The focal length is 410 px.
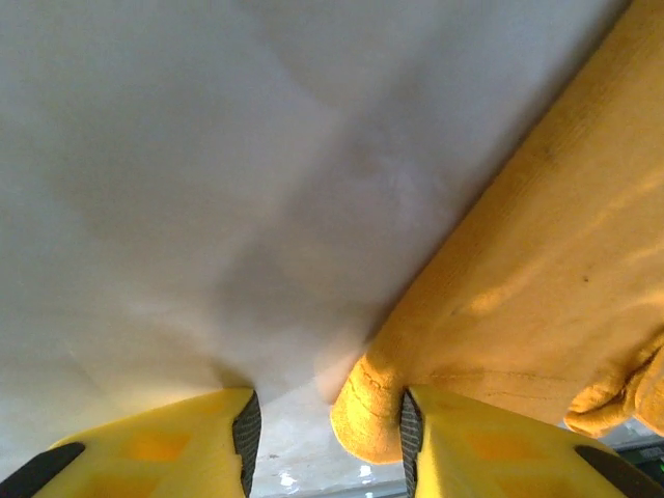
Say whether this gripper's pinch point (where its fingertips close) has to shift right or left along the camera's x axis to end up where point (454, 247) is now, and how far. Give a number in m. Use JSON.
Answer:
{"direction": "right", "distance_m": 0.023}

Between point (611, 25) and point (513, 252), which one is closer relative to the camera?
point (611, 25)

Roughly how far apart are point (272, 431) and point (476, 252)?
0.07 metres

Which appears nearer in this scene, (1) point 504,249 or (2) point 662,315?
(1) point 504,249

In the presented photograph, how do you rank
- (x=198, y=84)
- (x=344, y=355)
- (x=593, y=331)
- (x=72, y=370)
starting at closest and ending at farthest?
(x=198, y=84)
(x=72, y=370)
(x=344, y=355)
(x=593, y=331)

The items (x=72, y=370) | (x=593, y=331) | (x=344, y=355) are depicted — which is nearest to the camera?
(x=72, y=370)

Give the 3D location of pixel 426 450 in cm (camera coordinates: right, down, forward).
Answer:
(1.8, 3.5, 7.1)

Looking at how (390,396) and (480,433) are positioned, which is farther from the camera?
(390,396)

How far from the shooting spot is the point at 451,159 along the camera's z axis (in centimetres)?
6.2

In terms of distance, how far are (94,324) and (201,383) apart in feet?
0.09

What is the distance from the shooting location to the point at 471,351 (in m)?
0.10

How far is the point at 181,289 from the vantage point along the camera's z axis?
6.2 cm

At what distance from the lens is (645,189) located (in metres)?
0.08

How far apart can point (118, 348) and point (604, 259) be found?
0.335 ft

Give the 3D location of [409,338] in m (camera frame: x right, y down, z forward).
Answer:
(0.018, 0.018, 0.085)

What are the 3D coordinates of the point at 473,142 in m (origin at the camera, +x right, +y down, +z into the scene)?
(0.022, -0.016, 0.061)

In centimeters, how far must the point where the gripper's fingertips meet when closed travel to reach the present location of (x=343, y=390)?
0.6

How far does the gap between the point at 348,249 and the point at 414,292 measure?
2.1 centimetres

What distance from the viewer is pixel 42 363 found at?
0.204ft

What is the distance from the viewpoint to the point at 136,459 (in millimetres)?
62

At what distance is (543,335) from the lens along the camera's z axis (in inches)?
4.16

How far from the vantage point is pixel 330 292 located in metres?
0.07

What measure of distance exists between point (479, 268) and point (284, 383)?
0.156 feet

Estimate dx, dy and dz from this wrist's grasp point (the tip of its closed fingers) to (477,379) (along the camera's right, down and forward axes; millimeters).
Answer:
(40, 0, 15)

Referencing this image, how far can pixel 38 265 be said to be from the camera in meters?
0.05

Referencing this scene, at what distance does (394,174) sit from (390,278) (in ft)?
0.08

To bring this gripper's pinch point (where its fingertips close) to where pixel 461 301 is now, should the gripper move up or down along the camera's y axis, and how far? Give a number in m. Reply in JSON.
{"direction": "up", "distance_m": 0.024}
